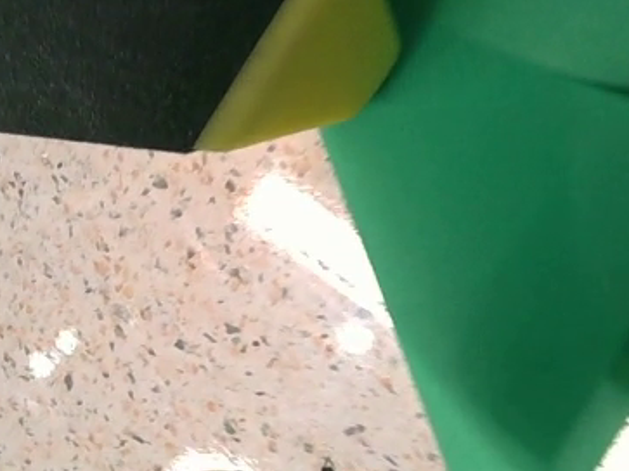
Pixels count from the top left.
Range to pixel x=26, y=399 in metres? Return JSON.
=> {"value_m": 0.205}
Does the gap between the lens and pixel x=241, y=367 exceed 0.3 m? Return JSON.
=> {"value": false}
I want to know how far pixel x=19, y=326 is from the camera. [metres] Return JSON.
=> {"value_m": 0.199}
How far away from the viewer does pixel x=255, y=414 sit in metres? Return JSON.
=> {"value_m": 0.157}
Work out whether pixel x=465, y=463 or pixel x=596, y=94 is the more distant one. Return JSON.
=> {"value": "pixel x=465, y=463"}
